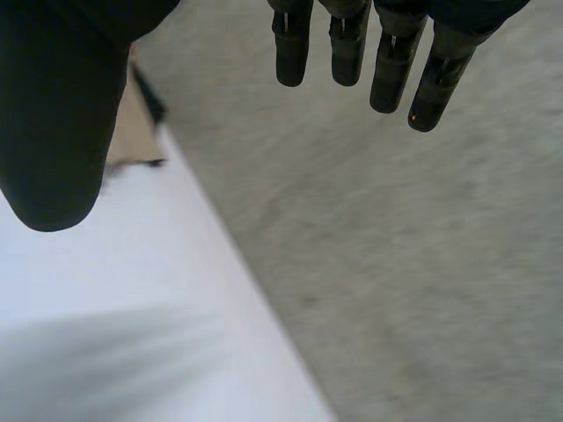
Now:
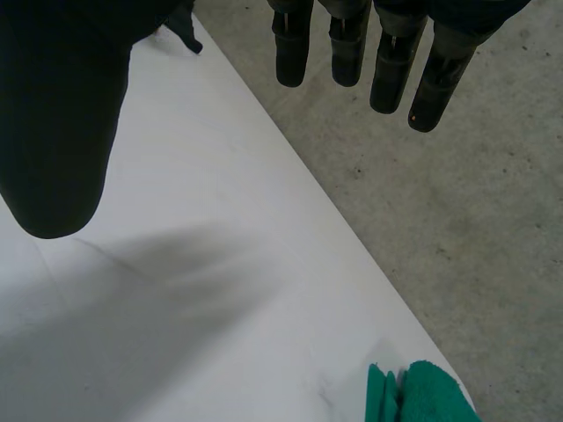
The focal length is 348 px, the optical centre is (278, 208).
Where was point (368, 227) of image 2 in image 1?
[318, 362]
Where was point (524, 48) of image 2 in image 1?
[467, 199]
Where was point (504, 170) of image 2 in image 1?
[455, 315]
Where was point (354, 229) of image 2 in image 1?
[303, 362]
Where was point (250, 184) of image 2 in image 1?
[184, 327]
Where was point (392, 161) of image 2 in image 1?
[346, 293]
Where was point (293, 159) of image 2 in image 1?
[244, 282]
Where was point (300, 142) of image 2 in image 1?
[253, 262]
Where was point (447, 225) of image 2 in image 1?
[400, 369]
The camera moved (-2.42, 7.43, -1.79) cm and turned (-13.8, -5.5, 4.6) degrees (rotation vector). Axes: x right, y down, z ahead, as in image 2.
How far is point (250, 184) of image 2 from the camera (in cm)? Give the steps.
In image 1: (184, 327)
Lens distortion: small
Corrected for the turn = (184, 327) rotated by (13.8, 5.5, -4.6) degrees = (229, 243)
Parallax in y = 243 - 184 = 59 px
Pixels from centre = 243 - 208 = 35 px
Depth = (focal length * move down - pixels from centre * move ahead) / parallax = (348 * 7.43 - 35 * (-1.79)) / 59 = (2585.64 - (-62.65)) / 59 = 2648.29 / 59 = 44.9 cm
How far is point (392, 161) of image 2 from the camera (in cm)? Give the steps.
In image 1: (346, 293)
Lens distortion: small
Corrected for the turn = (346, 293) rotated by (13.8, 5.5, -4.6) degrees = (382, 202)
Parallax in y = 202 - 161 = 41 px
Pixels from centre = 202 - 208 = -6 px
Depth = (focal length * move down - pixels from centre * move ahead) / parallax = (348 * 7.43 - (-6) * (-1.79)) / 41 = (2585.64 - 10.74) / 41 = 2574.9 / 41 = 62.8 cm
